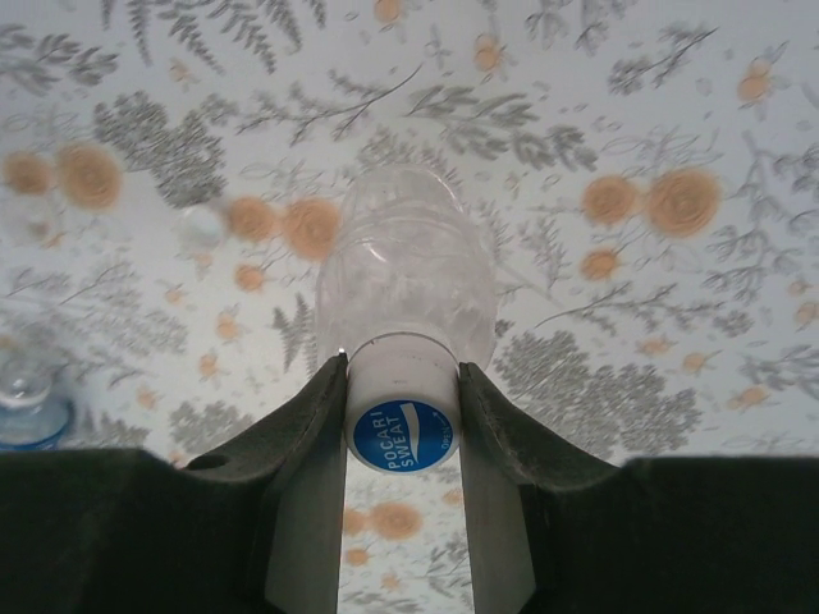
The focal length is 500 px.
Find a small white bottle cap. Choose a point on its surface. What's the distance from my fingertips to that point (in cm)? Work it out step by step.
Where the fingertips would meet: at (406, 369), depth: about 14.9 cm
Small white bottle cap: at (402, 427), depth: about 12.4 cm
Forward = object depth - fingertip depth = 12.4 - 14.9 = -2.5 cm
Right of the fingertips: about -0.1 cm
Down from the fingertips: about 1.1 cm
Total distance = sqrt(forward^2 + right^2 + down^2) = sqrt((-2.5)^2 + (-0.1)^2 + 1.1^2) = 2.7 cm
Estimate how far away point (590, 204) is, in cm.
29.0
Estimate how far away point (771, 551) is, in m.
0.031
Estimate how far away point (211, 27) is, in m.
0.274
